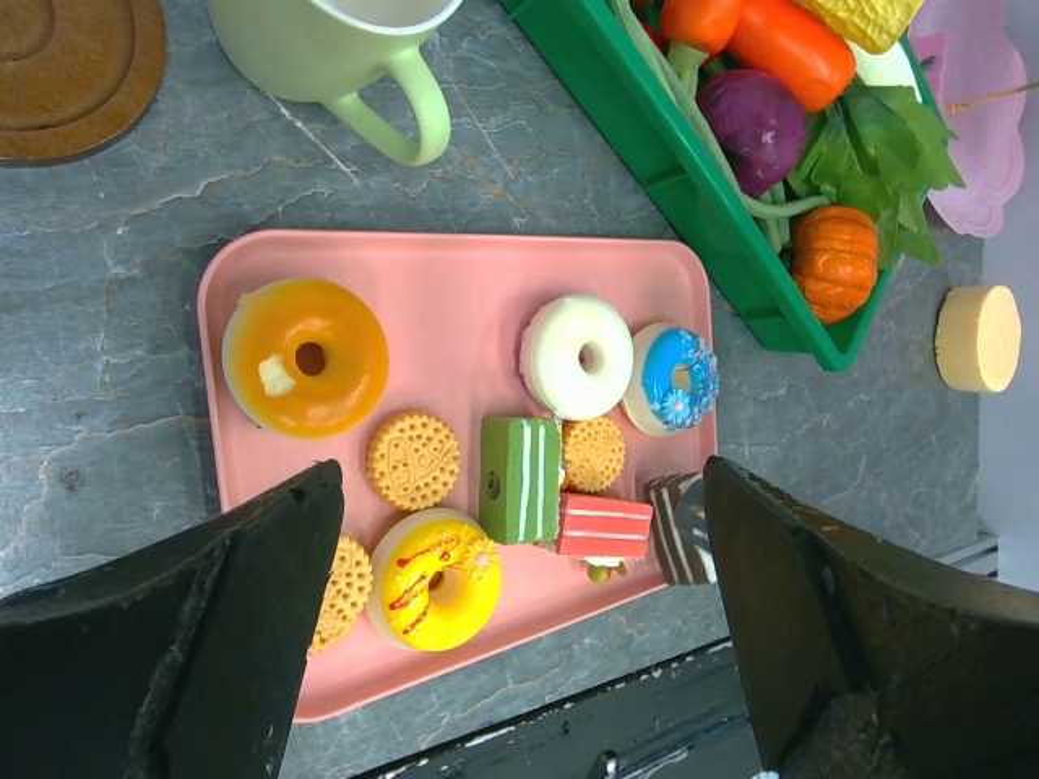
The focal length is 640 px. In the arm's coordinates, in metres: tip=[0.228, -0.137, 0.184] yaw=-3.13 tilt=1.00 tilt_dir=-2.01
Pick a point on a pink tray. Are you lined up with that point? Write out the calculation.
Pink tray: at (452, 299)
Going straight down, the gripper lands at: (335, 437)
Error right in the picture ≈ 0.070 m
Error up in the picture ≈ 0.066 m
Picture right, in the arm's axes = (cos(yaw), sin(yaw)) = (cos(-3.13), sin(-3.13)) = (-1.000, -0.012)
Picture up, in the arm's axes = (-sin(yaw), cos(yaw)) = (0.012, -1.000)
Move = error right · picture right + error up · picture up = 0.070 · (-1.000, -0.012) + 0.066 · (0.012, -1.000) = (-0.069, -0.067) m
Target = tip + move = (0.228, -0.137) + (-0.069, -0.067) = (0.159, -0.204) m
Distance to move = √((-0.069)² + (-0.067)²) = 0.096 m
Lined up (within 0.02 m)? 0.096 ≥ 0.02, so no
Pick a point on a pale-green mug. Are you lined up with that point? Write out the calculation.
Pale-green mug: at (304, 49)
Going straight down, the gripper lands at: (335, 437)
Error right in the picture ≈ -0.022 m
Error up in the picture ≈ 0.140 m
Picture right, in the arm's axes = (cos(yaw), sin(yaw)) = (cos(-3.13), sin(-3.13)) = (-1.000, -0.012)
Picture up, in the arm's axes = (-sin(yaw), cos(yaw)) = (0.012, -1.000)
Move = error right · picture right + error up · picture up = -0.022 · (-1.000, -0.012) + 0.140 · (0.012, -1.000) = (0.024, -0.140) m
Target = tip + move = (0.228, -0.137) + (0.024, -0.140) = (0.252, -0.277) m
Distance to move = √(0.024² + (-0.140)²) = 0.142 m
Lined up (within 0.02 m)? 0.142 ≥ 0.02, so no
